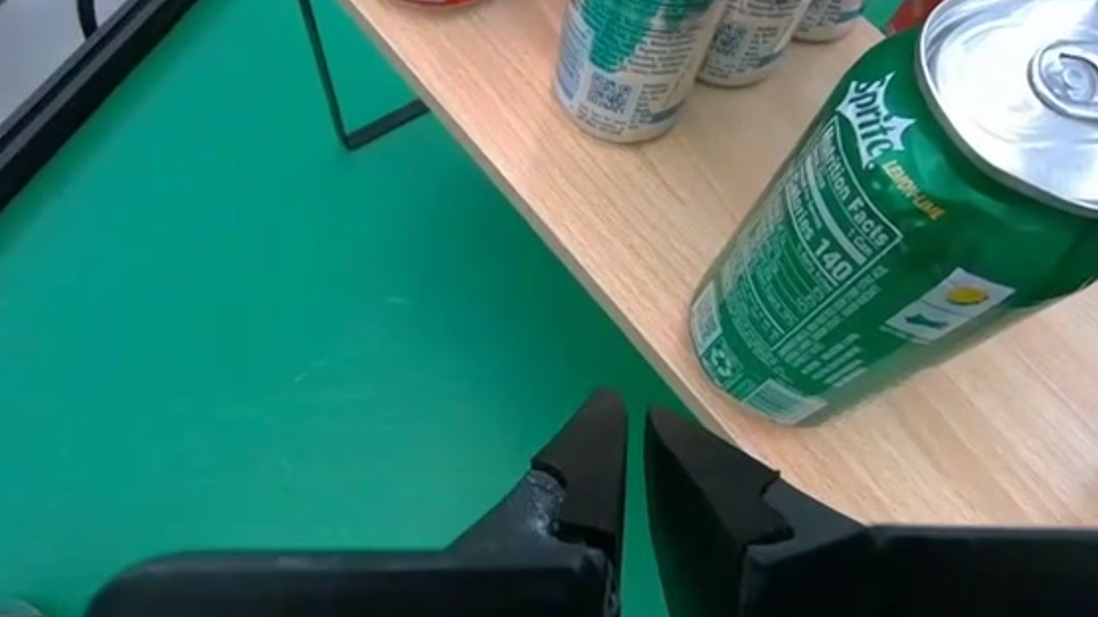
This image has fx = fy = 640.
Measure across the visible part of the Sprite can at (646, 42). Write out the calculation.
Real size: about 4.9 cm
Endpoints: (564, 27), (706, 53)
Size in the image = sqrt((706 - 564)^2 + (53 - 27)^2) = 144 px
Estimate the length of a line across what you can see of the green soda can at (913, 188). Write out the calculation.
Real size: about 5.8 cm
Endpoints: (842, 79), (1002, 324)
Size in the image = sqrt((1002 - 842)^2 + (324 - 79)^2) = 293 px
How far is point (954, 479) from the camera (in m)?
0.21
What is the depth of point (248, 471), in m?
0.32
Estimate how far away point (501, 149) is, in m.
0.24
